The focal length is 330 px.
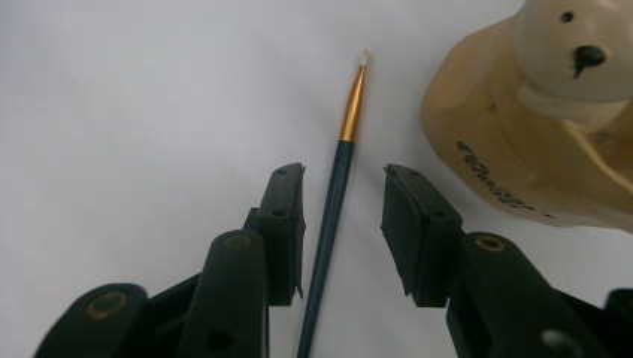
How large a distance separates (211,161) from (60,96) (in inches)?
3.25

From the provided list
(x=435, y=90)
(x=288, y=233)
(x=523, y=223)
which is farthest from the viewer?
(x=523, y=223)

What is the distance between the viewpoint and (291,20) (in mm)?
155

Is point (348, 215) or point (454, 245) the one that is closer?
point (454, 245)

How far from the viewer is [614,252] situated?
0.480 ft

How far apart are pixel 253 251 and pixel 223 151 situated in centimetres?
9.7

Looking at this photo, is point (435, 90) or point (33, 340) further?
point (33, 340)

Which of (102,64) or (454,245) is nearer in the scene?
(454,245)

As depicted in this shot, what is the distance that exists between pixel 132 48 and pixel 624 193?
0.634 feet

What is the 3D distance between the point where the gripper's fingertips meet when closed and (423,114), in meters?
0.056

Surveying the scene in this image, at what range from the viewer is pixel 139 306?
5.5 centimetres

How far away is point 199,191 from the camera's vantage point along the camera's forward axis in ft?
0.509

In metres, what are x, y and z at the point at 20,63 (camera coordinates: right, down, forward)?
(-0.146, -0.057, 0.160)

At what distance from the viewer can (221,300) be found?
5.5 cm

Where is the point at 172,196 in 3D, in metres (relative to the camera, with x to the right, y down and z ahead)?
(-0.069, 0.008, 0.156)

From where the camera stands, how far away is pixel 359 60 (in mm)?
154

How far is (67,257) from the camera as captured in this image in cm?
15.7

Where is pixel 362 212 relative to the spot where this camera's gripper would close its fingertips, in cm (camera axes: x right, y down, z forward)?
(1.3, 0.9, 4.0)

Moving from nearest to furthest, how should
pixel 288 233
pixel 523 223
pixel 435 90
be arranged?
1. pixel 288 233
2. pixel 435 90
3. pixel 523 223

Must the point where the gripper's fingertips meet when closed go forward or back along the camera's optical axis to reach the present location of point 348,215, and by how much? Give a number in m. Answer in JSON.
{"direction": "forward", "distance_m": 0.040}

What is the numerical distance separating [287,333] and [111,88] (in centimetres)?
14.6

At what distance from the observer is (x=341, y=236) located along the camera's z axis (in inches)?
6.00

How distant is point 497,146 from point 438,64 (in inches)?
2.73

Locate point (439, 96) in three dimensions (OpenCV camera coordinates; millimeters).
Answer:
(47, -31, 122)

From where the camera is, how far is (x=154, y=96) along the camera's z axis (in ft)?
0.515

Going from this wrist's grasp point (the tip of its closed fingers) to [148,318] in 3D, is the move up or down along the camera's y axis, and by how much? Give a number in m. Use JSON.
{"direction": "down", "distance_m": 0.019}

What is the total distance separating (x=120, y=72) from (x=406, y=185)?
0.149m
